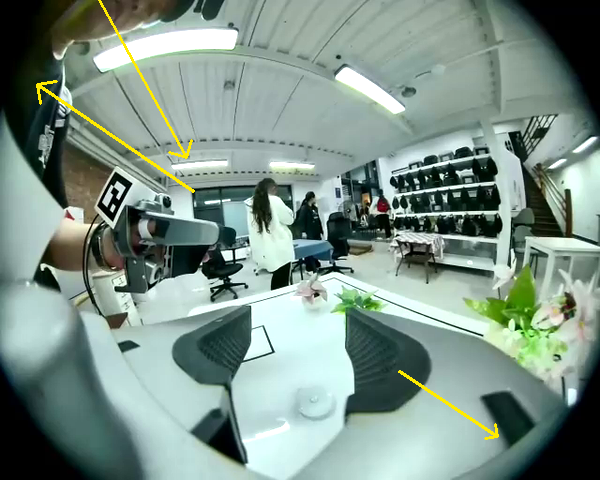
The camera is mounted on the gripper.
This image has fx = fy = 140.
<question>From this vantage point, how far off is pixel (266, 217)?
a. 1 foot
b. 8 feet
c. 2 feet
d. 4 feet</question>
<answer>d</answer>
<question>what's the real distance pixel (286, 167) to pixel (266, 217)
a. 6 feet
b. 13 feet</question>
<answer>b</answer>
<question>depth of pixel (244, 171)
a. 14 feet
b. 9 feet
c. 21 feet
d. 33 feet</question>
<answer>a</answer>
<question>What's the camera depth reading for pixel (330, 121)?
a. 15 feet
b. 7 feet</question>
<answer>b</answer>
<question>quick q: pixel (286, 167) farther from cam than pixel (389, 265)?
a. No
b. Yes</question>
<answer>b</answer>
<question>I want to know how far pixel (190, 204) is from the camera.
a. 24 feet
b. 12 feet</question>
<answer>b</answer>
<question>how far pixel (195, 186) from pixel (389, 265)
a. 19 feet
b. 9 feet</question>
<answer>a</answer>
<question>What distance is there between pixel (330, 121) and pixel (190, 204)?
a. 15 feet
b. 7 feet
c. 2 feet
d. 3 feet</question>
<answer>a</answer>
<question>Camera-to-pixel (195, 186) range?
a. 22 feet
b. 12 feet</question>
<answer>b</answer>
